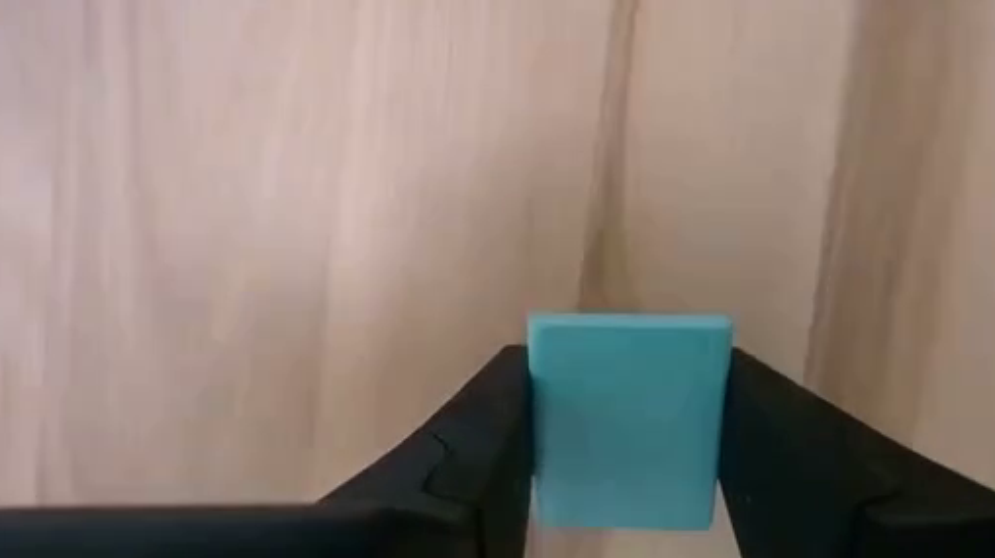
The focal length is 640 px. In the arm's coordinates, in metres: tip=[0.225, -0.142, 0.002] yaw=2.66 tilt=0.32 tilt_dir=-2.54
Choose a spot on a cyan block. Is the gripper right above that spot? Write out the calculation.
Cyan block: at (629, 418)
Where the gripper would land: (616, 386)
Error right in the picture ~ -0.002 m
Error up in the picture ~ -0.001 m
Picture right, in the arm's axes = (cos(yaw), sin(yaw)) = (cos(2.66), sin(2.66)) = (-0.886, 0.463)
Picture up, in the arm's axes = (-sin(yaw), cos(yaw)) = (-0.463, -0.886)
Move = error right * picture right + error up * picture up = -0.002 * (-0.886, 0.463) + (-0.001) * (-0.463, -0.886) = (0.002, 0.000) m
New position = tip + move = (0.225, -0.142) + (0.002, 0.000) = (0.227, -0.142) m
Length of the move = sqrt(0.002**2 + 0.000**2) = 0.002 m
Lined up (within 0.02 m)? 0.002 < 0.02, so yes
